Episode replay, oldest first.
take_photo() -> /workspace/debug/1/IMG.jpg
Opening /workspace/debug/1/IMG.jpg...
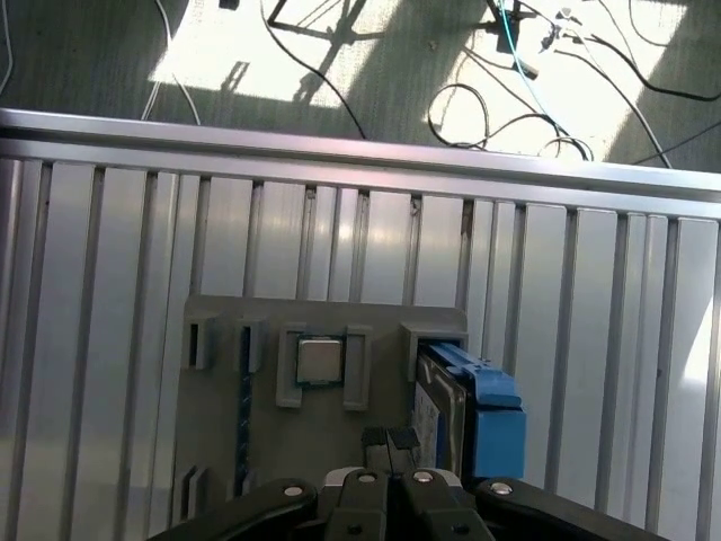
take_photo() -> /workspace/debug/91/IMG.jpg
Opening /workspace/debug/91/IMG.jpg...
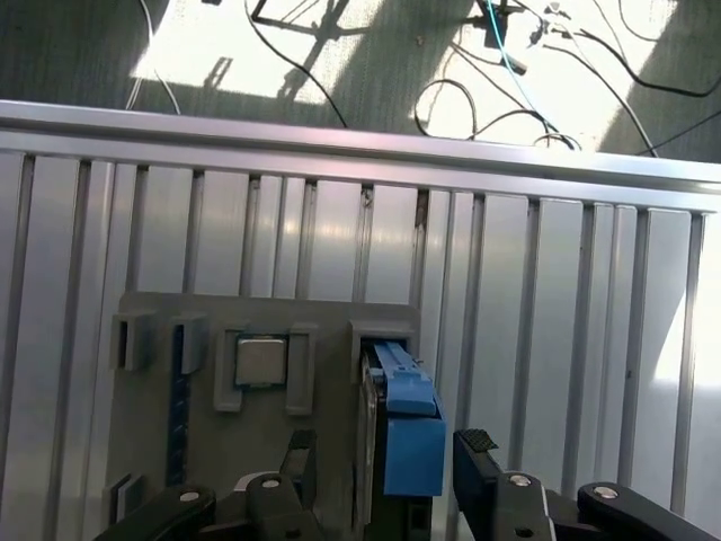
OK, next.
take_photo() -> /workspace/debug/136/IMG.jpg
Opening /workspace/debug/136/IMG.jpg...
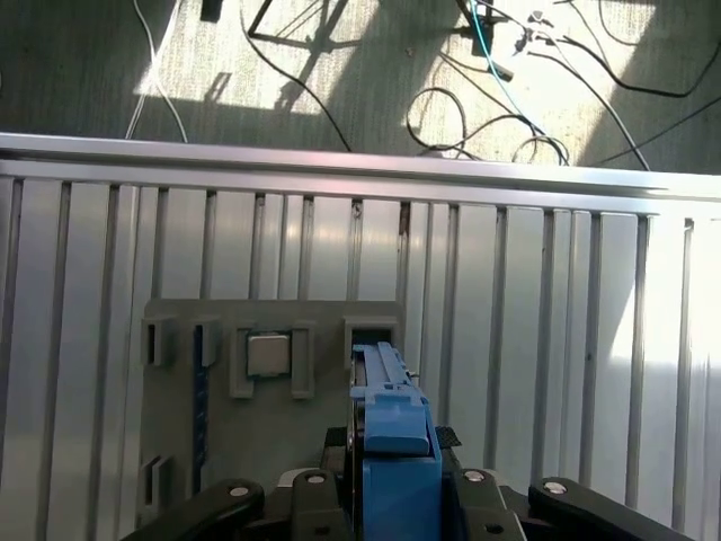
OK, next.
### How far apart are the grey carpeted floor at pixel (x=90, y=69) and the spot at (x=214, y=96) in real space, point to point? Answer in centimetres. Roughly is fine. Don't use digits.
Thirty-five centimetres.

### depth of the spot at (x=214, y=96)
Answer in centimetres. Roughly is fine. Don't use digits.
One hundred twenty-two centimetres.

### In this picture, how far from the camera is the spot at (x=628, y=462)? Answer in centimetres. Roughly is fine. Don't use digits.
Thirty-seven centimetres.

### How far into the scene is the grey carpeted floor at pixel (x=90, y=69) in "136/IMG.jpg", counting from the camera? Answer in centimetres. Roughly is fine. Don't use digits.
One hundred twenty-two centimetres.

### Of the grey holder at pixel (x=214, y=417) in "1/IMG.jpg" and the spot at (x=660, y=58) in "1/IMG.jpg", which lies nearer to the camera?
The grey holder at pixel (x=214, y=417) in "1/IMG.jpg".

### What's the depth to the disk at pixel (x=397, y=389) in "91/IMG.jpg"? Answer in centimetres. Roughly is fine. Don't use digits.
Sixteen centimetres.

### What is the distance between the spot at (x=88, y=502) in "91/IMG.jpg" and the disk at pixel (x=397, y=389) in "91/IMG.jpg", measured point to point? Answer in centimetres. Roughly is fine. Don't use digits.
Twenty-eight centimetres.

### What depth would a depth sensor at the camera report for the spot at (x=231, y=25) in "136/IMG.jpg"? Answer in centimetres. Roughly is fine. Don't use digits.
One hundred twenty-three centimetres.

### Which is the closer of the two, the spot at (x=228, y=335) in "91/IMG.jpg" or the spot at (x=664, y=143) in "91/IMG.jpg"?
The spot at (x=228, y=335) in "91/IMG.jpg".

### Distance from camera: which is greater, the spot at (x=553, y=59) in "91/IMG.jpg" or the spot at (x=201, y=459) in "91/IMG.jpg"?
The spot at (x=553, y=59) in "91/IMG.jpg".

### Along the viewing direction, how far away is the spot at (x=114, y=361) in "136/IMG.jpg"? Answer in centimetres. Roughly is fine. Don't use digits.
Thirty-six centimetres.

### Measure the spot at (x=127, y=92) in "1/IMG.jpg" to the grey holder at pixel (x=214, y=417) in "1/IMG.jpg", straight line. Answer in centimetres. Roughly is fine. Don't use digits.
One hundred sixteen centimetres.

